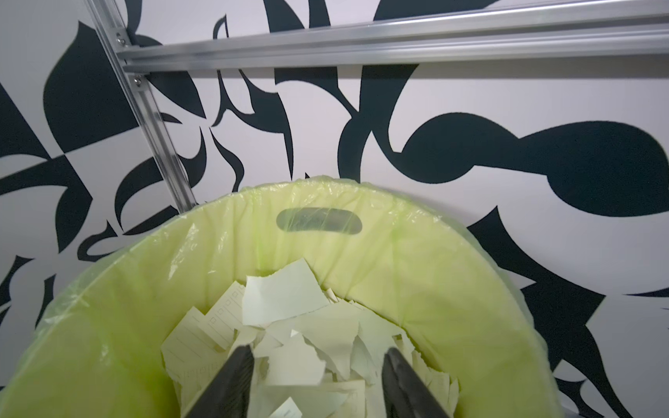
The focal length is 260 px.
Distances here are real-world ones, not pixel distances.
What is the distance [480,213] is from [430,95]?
13.4 centimetres

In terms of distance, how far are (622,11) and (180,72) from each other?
51.2 cm

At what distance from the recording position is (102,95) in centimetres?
43.7

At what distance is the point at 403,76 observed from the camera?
268 millimetres

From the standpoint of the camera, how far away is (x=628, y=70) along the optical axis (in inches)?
7.62

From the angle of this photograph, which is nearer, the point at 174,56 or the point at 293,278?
the point at 293,278

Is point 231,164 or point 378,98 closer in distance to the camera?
point 378,98

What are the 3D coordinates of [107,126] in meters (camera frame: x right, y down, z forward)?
(-0.410, -0.138, 0.454)

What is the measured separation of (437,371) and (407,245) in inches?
3.85

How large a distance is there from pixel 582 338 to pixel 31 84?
79.4 centimetres

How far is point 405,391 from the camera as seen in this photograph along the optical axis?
0.235ft

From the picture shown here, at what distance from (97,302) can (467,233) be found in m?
0.256

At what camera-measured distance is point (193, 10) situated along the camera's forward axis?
0.344 meters

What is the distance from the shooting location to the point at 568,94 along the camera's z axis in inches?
8.46

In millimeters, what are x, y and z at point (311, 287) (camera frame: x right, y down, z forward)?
(-25, 78, 280)

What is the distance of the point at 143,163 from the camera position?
1.710 ft

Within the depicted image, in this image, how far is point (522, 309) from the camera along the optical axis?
138 millimetres

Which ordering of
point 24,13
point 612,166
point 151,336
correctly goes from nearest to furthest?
point 151,336 → point 612,166 → point 24,13

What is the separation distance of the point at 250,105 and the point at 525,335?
396 mm

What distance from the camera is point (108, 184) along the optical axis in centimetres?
47.5

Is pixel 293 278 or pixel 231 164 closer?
pixel 293 278

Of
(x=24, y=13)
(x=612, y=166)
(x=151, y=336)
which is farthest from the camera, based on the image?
(x=24, y=13)

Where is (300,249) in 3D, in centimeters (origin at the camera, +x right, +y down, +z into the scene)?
(-3.7, 4.1, 28.1)
